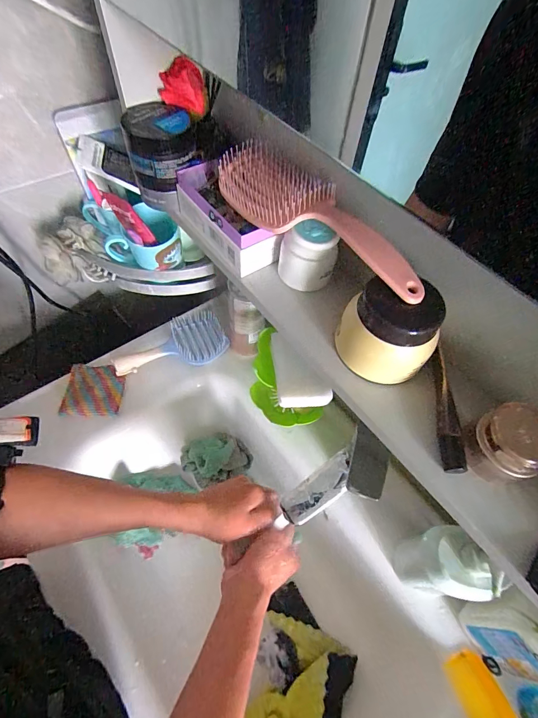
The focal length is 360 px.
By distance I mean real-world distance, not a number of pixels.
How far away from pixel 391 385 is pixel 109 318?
61.0 centimetres

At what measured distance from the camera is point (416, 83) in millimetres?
827

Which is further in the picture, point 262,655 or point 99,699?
point 262,655

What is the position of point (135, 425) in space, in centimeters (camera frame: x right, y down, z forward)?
(-21.2, 10.5, 57.0)

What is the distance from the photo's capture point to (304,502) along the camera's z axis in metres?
0.41

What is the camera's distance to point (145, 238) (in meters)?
0.50

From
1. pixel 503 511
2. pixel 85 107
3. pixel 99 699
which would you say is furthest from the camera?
pixel 85 107

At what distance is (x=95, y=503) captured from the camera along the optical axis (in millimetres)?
370

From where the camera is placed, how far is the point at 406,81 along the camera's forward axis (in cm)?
81.6

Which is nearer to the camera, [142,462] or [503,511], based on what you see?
[503,511]

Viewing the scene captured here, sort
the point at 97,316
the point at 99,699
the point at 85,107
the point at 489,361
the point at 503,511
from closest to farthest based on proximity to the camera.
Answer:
the point at 503,511 → the point at 489,361 → the point at 99,699 → the point at 85,107 → the point at 97,316

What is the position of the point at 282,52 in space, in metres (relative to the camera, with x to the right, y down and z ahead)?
(0.021, -0.495, 0.582)

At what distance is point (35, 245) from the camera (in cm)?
59.3

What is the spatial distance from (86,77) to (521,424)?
0.62m

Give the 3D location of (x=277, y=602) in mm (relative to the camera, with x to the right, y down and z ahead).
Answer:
(13, 363, 535)

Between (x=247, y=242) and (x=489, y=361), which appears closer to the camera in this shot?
(x=489, y=361)

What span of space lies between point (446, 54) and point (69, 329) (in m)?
0.99

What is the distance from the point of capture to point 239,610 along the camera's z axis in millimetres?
367

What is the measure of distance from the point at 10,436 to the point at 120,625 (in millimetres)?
284

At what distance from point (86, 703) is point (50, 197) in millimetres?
628

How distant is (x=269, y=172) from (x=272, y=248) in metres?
0.07

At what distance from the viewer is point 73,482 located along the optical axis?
0.37 m

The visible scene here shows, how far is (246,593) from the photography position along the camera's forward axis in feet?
1.25
